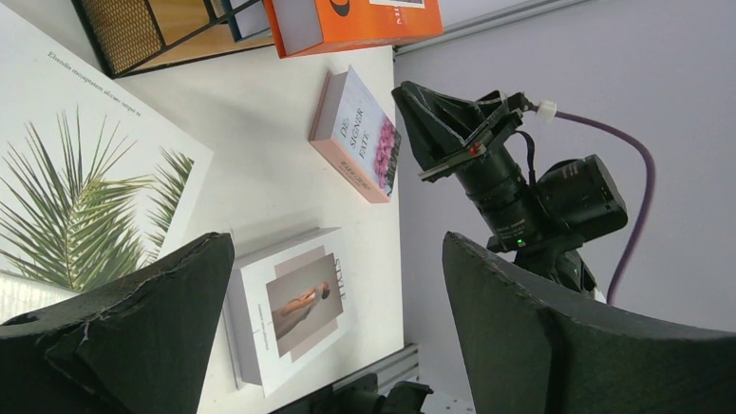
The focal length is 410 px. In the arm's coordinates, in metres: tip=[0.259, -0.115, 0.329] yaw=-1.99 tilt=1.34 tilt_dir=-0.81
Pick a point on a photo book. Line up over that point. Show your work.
Photo book: at (290, 314)
Where the gripper would land: (18, 264)
Offset right in the picture ≈ 0.302 m
Offset up in the picture ≈ -0.044 m
Picture right, in the arm's axes = (cos(yaw), sin(yaw)) = (cos(-1.99), sin(-1.99)) = (-0.407, -0.913)
Picture up, in the arm's axes = (-sin(yaw), cos(yaw)) = (0.913, -0.407)
Move = offset right * picture right + offset up * picture up = 0.302 * (-0.407, -0.913) + (-0.044) * (0.913, -0.407) = (-0.163, -0.258) m
Goal = tip + move = (0.259, -0.115) + (-0.163, -0.258) = (0.096, -0.373) m
Length of the move = sqrt((-0.163)^2 + (-0.258)^2) = 0.305 m
Already lined up (within 0.02 m)? 0.305 >= 0.02, so no
